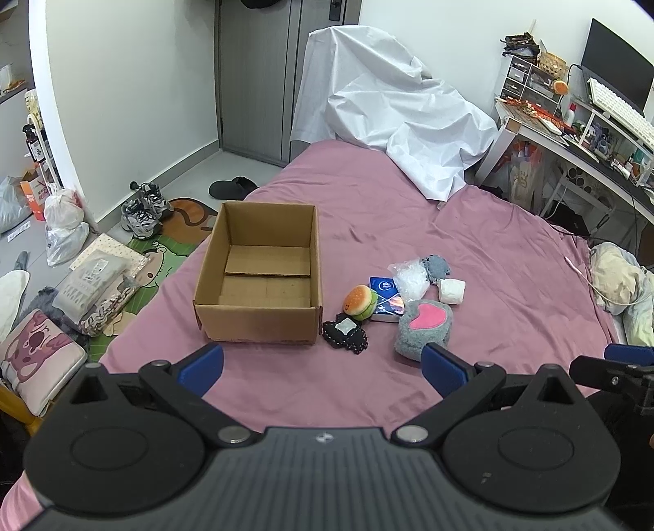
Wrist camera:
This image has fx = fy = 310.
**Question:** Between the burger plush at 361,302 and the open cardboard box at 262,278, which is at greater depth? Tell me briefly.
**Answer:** The open cardboard box is farther.

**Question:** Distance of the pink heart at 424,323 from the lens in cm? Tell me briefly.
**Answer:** Its depth is about 37.0 cm.

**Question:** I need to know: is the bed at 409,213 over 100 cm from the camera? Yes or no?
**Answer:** no

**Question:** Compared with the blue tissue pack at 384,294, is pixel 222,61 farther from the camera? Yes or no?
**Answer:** yes

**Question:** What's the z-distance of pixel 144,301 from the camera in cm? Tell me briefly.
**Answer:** Approximately 93.3 cm.

